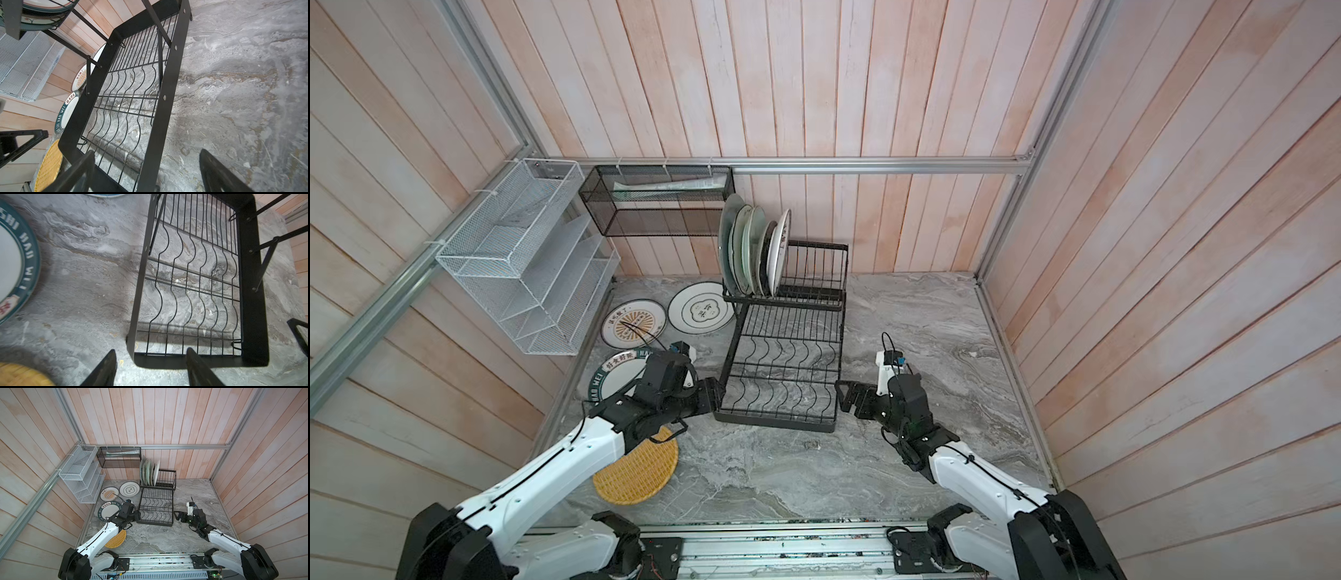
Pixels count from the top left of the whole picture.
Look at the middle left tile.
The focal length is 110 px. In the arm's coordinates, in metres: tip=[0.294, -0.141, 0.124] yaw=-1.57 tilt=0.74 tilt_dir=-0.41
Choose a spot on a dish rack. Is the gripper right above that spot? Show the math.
Dish rack: at (253, 293)
Where the gripper would land: (128, 335)
Error right in the image ≈ 0.287 m
Error up in the image ≈ 0.081 m
Image right, in the arm's axes = (cos(yaw), sin(yaw)) = (cos(-1.57), sin(-1.57)) = (0.001, -1.000)
Image up, in the arm's axes = (-sin(yaw), cos(yaw)) = (1.000, 0.001)
Move = error right × image right + error up × image up = 0.287 × (0.001, -1.000) + 0.081 × (1.000, 0.001) = (0.081, -0.287) m
New position = tip + move = (0.294, -0.141) + (0.081, -0.287) = (0.375, -0.428) m
Distance to move = √(0.081² + (-0.287)²) = 0.298 m
Lined up (within 0.02 m)? 0.298 ≥ 0.02, so no
